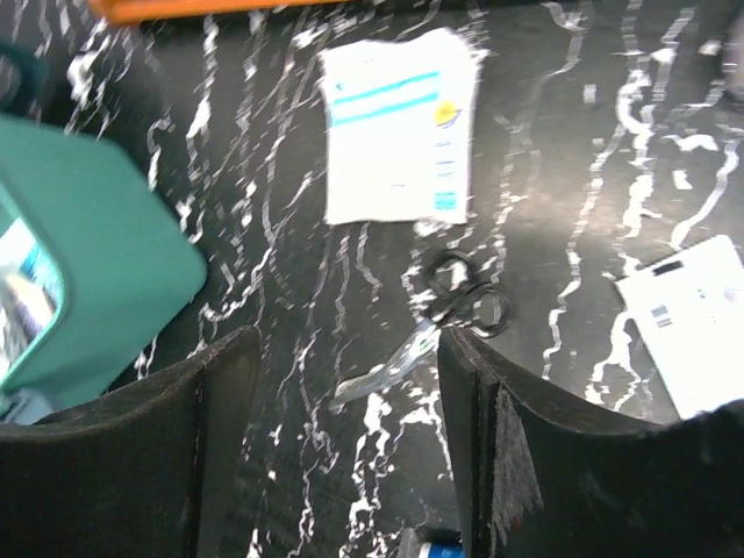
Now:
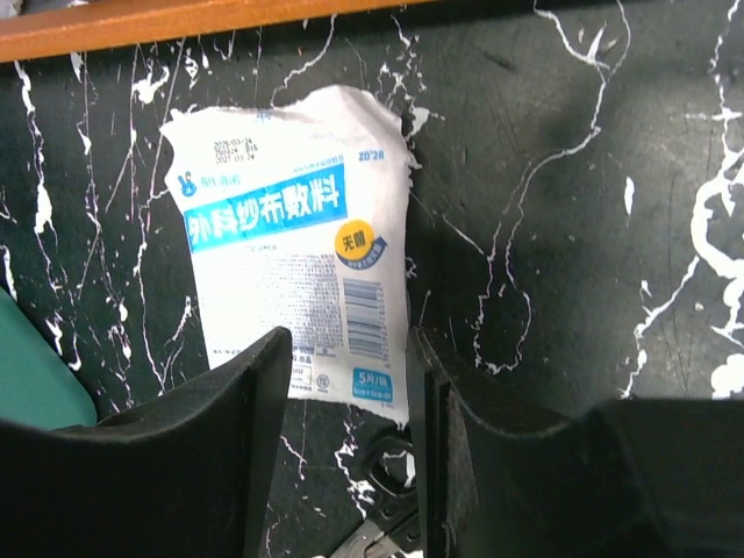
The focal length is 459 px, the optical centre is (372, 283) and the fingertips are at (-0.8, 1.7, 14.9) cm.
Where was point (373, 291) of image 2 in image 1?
[453, 140]
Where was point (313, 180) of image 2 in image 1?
[421, 79]
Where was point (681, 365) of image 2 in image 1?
[616, 184]
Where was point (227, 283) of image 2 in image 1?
[355, 145]
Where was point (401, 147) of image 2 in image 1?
[474, 63]
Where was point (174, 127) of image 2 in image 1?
[332, 53]
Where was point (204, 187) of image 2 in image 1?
[349, 85]
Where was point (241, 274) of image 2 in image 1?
[366, 138]
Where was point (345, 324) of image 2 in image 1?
[434, 165]
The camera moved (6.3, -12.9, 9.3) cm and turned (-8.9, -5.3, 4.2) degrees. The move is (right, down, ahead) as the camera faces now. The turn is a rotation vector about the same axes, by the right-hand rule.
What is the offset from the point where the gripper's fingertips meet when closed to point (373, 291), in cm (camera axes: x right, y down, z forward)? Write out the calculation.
Same point in image 1: (453, 140)
Lens distortion: small
Corrected for the turn = (453, 140) rotated by (8.9, 5.3, -4.2) degrees = (490, 45)
Parallax in y = 45 - 291 = -246 px
Pixels from centre = 45 - 283 = -238 px
Depth = (focal length · move down - pixels from centre · move ahead) / parallax = (459 · (-12.9) - (-238) · 9.3) / (-246) = (-5921.1 - (-2213.4)) / (-246) = -3707.7 / (-246) = 15.1 cm
Right of the camera = (x - centre x) · depth / focal length = (373 - 372) · 15.1 / 459 = 0.0 cm
Down from the camera = (y - centre y) · depth / focal length = (291 - 283) · 15.1 / 459 = 0.3 cm
From the fingertips = (right, down, depth) - fingertips = (0.0, 0.3, 15.1) - (-0.8, 1.7, 14.9) = (0.8, -1.4, 0.2) cm
Between the fingers? maybe
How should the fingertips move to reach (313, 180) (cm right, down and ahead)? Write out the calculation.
Same point in image 1: (421, 79)
Lens distortion: small
Corrected for the turn = (421, 79) rotated by (8.9, 5.3, -4.2) degrees = (451, -22)
Parallax in y = -22 - 180 = -202 px
Pixels from centre = -22 - 283 = -305 px
Depth = (focal length · move down - pixels from centre · move ahead) / parallax = (459 · (-12.9) - (-305) · 9.3) / (-202) = (-5921.1 - (-2836.5)) / (-202) = -3084.6 / (-202) = 15.3 cm
Right of the camera = (x - centre x) · depth / focal length = (313 - 372) · 15.3 / 459 = -2.0 cm
Down from the camera = (y - centre y) · depth / focal length = (180 - 283) · 15.3 / 459 = -3.4 cm
From the fingertips = (right, down, depth) - fingertips = (-2.0, -3.4, 15.3) - (-0.8, 1.7, 14.9) = (-1.2, -5.1, 0.4) cm
Between the fingers? no
